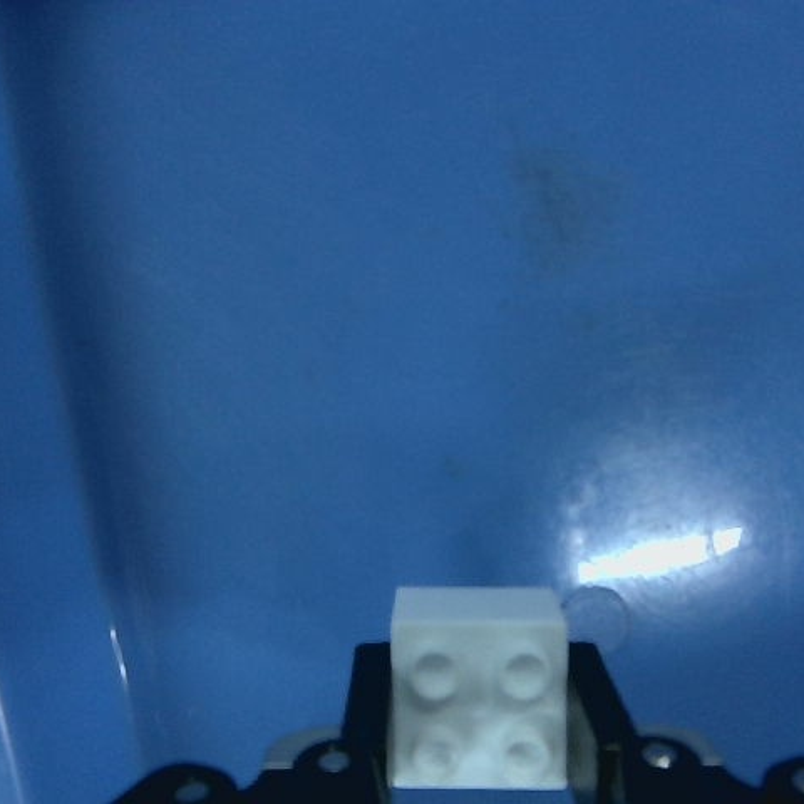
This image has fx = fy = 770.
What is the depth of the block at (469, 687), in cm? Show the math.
Actual size ≈ 3.2 cm
Opposite edges: (391, 687), (564, 689)
Apparent size = √((564 - 391)² + (689 - 687)²) = 173 px
Depth = focal length × actual size / apparent size = 770 × 3.2 / 173 = 14.2 cm
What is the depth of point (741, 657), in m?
0.182
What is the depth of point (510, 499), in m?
0.173
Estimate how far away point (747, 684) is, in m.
0.182
